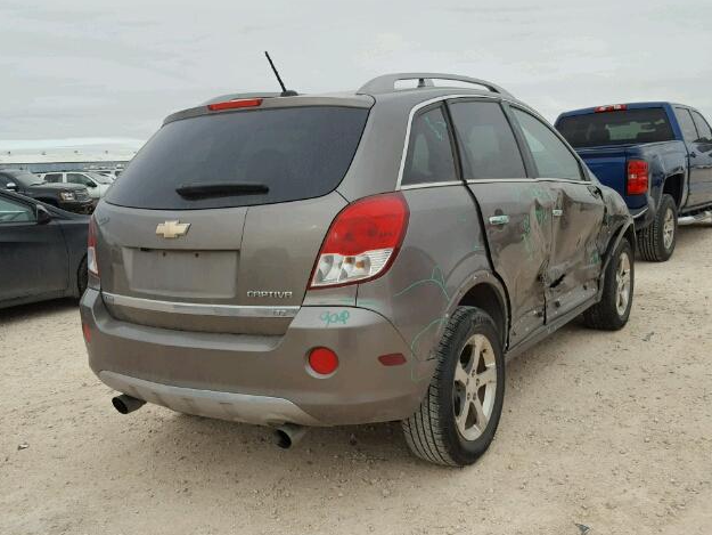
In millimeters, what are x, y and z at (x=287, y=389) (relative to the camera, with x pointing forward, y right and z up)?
(2513, -255, -454)

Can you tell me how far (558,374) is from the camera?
14.1 ft

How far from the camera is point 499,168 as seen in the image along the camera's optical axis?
11.4 feet

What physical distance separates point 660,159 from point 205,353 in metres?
6.76

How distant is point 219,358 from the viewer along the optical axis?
2578mm

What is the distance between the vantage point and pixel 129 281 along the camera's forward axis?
2.86 m

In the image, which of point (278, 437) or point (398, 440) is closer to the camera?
point (278, 437)

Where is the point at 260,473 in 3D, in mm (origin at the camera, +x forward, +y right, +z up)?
(3142, -446, -961)

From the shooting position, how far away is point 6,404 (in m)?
4.17

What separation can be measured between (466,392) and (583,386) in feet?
4.47

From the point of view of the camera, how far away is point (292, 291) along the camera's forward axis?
250 centimetres

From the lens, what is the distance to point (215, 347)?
8.48ft

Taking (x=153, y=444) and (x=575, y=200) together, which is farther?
(x=575, y=200)

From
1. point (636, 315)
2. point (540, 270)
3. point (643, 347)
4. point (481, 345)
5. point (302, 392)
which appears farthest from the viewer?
point (636, 315)

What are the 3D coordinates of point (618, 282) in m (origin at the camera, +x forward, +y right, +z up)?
(5.04, 1.96, -0.11)

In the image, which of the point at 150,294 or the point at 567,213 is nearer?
the point at 150,294

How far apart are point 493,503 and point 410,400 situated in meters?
0.59

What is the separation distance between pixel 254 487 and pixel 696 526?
1804mm

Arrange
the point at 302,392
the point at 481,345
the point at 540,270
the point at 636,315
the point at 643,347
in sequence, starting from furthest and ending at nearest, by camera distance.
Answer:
1. the point at 636,315
2. the point at 643,347
3. the point at 540,270
4. the point at 481,345
5. the point at 302,392

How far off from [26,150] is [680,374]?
71041mm

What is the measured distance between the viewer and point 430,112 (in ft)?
10.1

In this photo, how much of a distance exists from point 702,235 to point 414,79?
8.89 meters

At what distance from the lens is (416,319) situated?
2.59m
